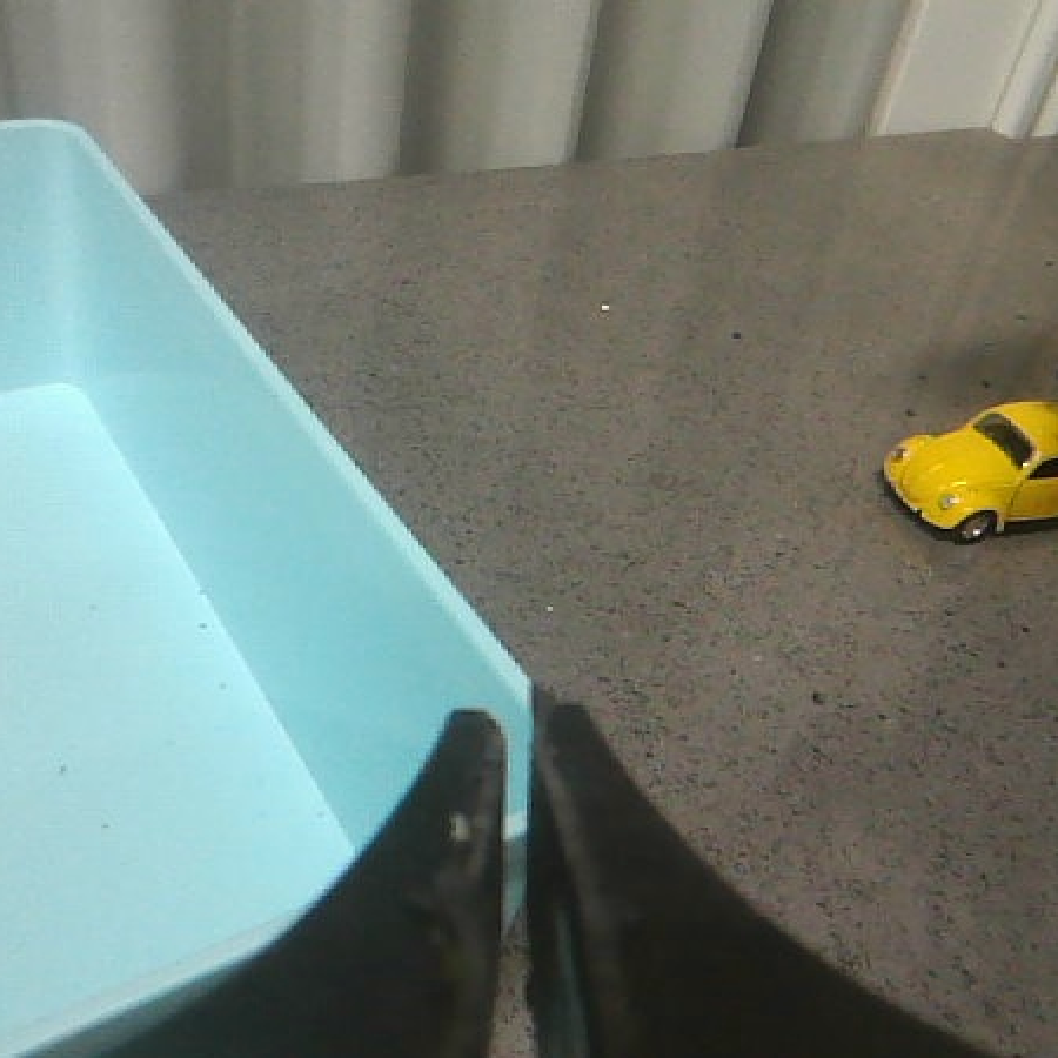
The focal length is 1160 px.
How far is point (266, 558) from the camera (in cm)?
30.3
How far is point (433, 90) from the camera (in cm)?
67.3
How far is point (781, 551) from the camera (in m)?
0.438
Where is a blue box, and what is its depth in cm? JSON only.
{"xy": [116, 659], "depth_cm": 33.3}
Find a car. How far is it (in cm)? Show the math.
Pixel: (1035, 459)
Edge pixels: (1003, 406), (1019, 520)
Span in the image = √((1019 - 1003)² + (520 - 406)²) = 115 px
True span ≈ 4.8 cm
Distance from the camera = focal length · true span / span in the image = 1160 · 4.8 / 115 = 48.4 cm
